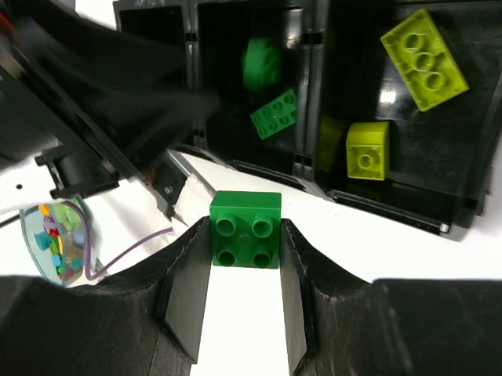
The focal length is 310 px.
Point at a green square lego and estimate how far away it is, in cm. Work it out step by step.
Pixel: (245, 227)
Opposite edges: (243, 266), (246, 191)
Span in pixels = √((246 − 243)² + (266 − 191)²) = 75 px
Real span ≈ 3.9 cm
Distance = focal length × real span ÷ span in pixels = 310 × 3.9 ÷ 75 = 16.1 cm
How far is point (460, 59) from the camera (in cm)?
22.2
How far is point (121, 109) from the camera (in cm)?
17.8
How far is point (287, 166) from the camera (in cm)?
32.3
